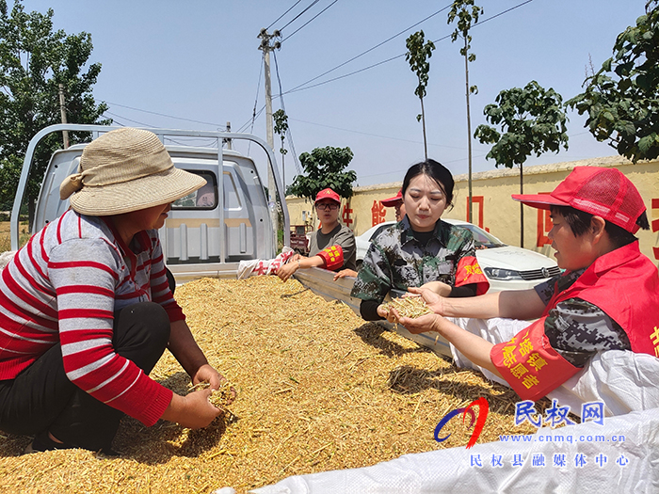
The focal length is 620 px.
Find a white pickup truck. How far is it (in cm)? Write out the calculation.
Pixel: (190, 215)
Edge pixels: (23, 173), (288, 220)
Apparent span = sqrt((288 - 23)^2 + (220 - 173)^2) = 269 px
Physical span ≈ 143.0 cm
Depth = focal length * physical span / apparent span = 620 * 143.0 / 269 = 329.6 cm
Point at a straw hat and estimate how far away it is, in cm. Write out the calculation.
Pixel: (125, 174)
Edge pixels: (61, 183), (204, 180)
Apparent span = sqrt((204 - 61)^2 + (183 - 180)^2) = 143 px
Physical span ≈ 34.5 cm
Depth = focal length * physical span / apparent span = 620 * 34.5 / 143 = 149.6 cm
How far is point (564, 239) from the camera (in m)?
1.557
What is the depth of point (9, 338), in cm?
149.4
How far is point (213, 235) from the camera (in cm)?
328.1
